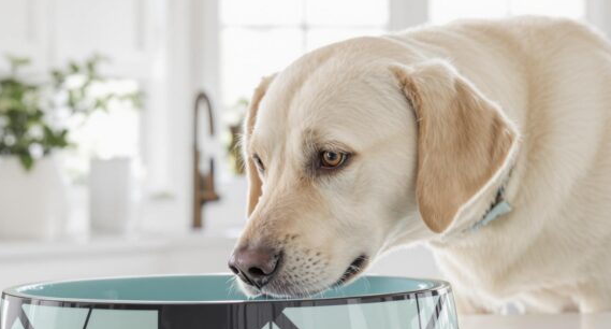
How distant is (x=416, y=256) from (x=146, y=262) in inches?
35.2

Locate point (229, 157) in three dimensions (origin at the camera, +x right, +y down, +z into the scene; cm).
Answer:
(-33, -3, 445)

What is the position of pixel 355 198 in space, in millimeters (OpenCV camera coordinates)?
(55, 37, 1127)

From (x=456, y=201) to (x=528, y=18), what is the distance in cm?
47

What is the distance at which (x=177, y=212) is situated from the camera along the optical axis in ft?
14.3

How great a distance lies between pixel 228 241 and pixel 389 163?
240 cm

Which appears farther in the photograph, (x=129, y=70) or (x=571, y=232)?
(x=129, y=70)

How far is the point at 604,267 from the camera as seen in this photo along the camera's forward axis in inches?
52.5

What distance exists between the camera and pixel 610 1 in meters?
4.59

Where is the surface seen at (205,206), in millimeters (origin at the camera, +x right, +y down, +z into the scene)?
(-427, 181, 4390)

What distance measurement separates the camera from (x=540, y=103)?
1325 millimetres

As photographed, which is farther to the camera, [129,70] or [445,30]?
[129,70]

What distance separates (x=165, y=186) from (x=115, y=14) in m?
0.86

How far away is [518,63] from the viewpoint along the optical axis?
136 cm

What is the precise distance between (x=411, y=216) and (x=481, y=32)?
0.32 metres

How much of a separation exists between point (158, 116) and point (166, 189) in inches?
12.3

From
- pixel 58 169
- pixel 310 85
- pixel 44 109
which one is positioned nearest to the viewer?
pixel 310 85

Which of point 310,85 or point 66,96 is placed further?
point 66,96

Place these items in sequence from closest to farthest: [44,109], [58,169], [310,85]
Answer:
[310,85] < [58,169] < [44,109]

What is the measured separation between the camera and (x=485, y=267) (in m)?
1.34

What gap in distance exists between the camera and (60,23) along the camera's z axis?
3.58 metres

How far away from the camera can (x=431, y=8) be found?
4.53 meters

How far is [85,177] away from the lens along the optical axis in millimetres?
4112
